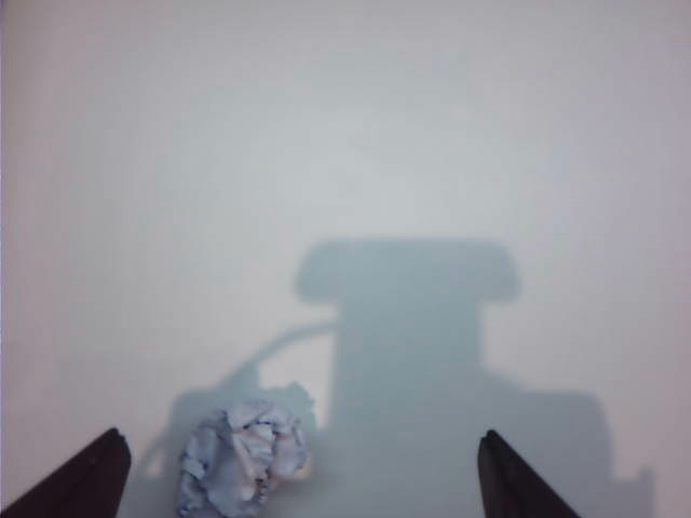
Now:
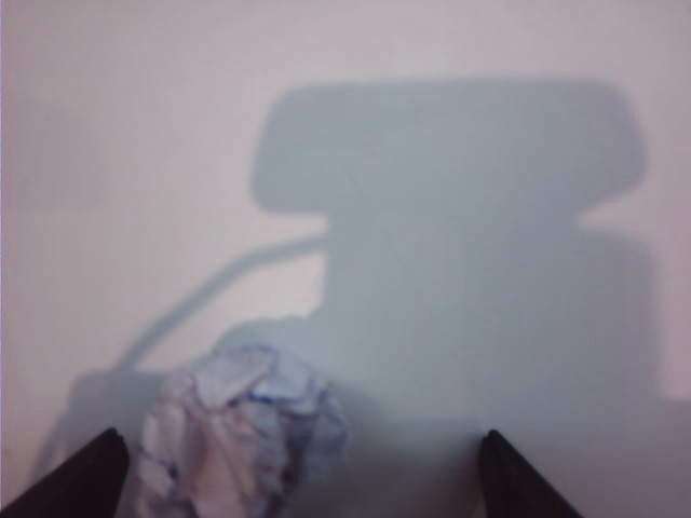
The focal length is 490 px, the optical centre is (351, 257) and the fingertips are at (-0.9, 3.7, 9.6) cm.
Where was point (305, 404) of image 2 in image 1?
[286, 429]
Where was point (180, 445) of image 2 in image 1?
[212, 451]
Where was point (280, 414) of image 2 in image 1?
[272, 432]
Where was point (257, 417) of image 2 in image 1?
[261, 432]
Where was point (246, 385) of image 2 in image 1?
[255, 417]
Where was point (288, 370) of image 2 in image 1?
[278, 411]
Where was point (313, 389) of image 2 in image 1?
[289, 422]
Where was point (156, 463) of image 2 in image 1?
[195, 461]
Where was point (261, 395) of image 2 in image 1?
[264, 421]
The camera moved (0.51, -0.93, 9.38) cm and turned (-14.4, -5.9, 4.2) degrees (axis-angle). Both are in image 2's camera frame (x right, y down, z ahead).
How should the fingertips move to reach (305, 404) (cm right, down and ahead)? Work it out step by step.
Same point in image 1: (286, 429)
Lens distortion: small
With the camera's turn undone = (286, 429) rotated by (14.4, 5.9, -4.2) degrees = (347, 301)
Parallax in y = 301 - 404 = -103 px
Pixels from centre = 301 - 257 = 44 px
Depth = (focal length * move down - pixels from centre * move ahead) / parallax = (490 * (-0.93) - 44 * 9.38) / (-103) = (-455.7 - 412.72) / (-103) = -868.42 / (-103) = 8.4 cm
Right of the camera = (x - centre x) * depth / focal length = (305 - 351) * 8.4 / 490 = -0.8 cm
Down from the camera = (y - centre y) * depth / focal length = (404 - 257) * 8.4 / 490 = 2.5 cm
Offset = (right, down, depth) - fingertips = (-0.8, 2.5, 8.4) - (-0.9, 3.7, 9.6) = (0.1, -1.2, -1.2) cm
If I closed now, would that point be between the fingertips? maybe
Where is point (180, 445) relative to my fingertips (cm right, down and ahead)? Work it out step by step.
Same point in image 1: (212, 451)
Lens distortion: small
With the camera's turn undone = (212, 451) rotated by (14.4, 5.9, -4.2) degrees = (281, 323)
Parallax in y = 323 - 445 = -122 px
Pixels from centre = 323 - 257 = 66 px
Depth = (focal length * move down - pixels from centre * move ahead) / parallax = (490 * (-0.93) - 66 * 9.38) / (-122) = (-455.7 - 619.08) / (-122) = -1074.78 / (-122) = 8.8 cm
Right of the camera = (x - centre x) * depth / focal length = (180 - 351) * 8.8 / 490 = -3.1 cm
Down from the camera = (y - centre y) * depth / focal length = (445 - 257) * 8.8 / 490 = 3.4 cm
Offset = (right, down, depth) - fingertips = (-3.1, 3.4, 8.8) - (-0.9, 3.7, 9.6) = (-2.2, -0.3, -0.8) cm
If I closed now, would that point be between the fingertips? maybe
